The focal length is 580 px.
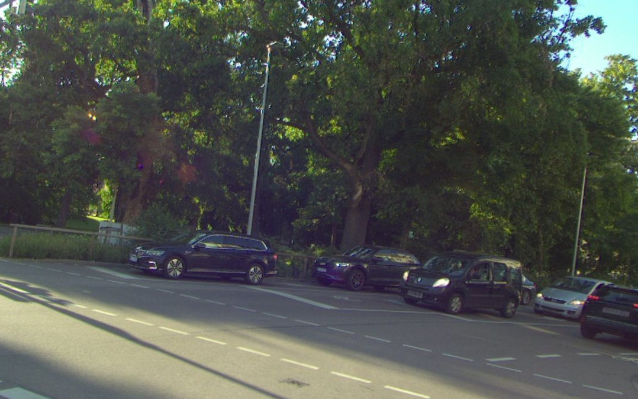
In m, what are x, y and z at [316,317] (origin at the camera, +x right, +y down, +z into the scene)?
(-0.08, 2.41, 12.44)

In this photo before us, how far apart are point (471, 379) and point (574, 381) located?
96.2 inches

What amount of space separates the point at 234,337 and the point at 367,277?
12.9 meters

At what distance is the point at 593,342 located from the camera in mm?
16412

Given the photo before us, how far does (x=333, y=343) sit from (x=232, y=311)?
2584 mm

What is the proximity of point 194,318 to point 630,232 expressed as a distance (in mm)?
38434

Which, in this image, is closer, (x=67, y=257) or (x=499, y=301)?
(x=67, y=257)

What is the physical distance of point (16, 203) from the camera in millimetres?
48065

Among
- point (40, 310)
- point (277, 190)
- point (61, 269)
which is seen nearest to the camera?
point (40, 310)

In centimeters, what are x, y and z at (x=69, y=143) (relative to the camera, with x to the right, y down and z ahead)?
(-823, -181, 1846)

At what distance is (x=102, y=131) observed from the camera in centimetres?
1857

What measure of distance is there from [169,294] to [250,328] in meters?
3.38

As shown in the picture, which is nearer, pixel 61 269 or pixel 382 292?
pixel 61 269

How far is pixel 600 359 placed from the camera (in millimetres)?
13152

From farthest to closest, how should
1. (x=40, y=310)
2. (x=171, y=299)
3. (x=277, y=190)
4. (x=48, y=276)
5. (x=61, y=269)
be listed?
(x=277, y=190) > (x=61, y=269) > (x=48, y=276) > (x=171, y=299) > (x=40, y=310)

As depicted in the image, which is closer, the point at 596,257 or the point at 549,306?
the point at 549,306

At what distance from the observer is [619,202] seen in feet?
154

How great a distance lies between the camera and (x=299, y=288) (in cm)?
1914

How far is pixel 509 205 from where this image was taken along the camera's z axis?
34.5 meters

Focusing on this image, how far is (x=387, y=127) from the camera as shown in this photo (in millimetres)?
26519

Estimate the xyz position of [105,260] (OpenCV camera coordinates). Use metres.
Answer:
(-6.62, 1.80, 17.33)

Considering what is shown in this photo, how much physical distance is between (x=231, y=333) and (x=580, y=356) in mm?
8287

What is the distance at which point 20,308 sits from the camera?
26.2 feet
